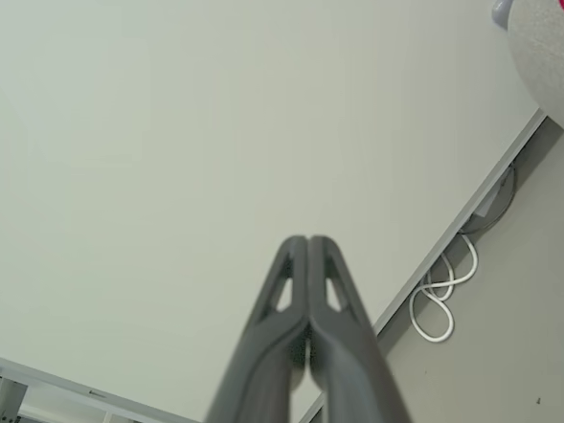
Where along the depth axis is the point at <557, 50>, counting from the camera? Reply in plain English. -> From where the picture was taken, the point at <557, 50> is about 0.330 m away.
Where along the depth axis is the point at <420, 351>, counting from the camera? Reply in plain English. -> From where the picture was taken, the point at <420, 351> is about 0.875 m away.
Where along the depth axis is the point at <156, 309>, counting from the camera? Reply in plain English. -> From where the picture was taken, the point at <156, 309> is about 0.878 m away.
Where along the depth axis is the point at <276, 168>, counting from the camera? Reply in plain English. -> From where the picture was taken, the point at <276, 168> is about 0.761 m away.
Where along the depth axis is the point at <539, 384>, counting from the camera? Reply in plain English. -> From where the picture was taken, the point at <539, 384> is about 0.606 m away.
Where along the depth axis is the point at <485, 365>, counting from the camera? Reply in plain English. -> From where the picture was taken, the point at <485, 365> is about 0.710 m away.
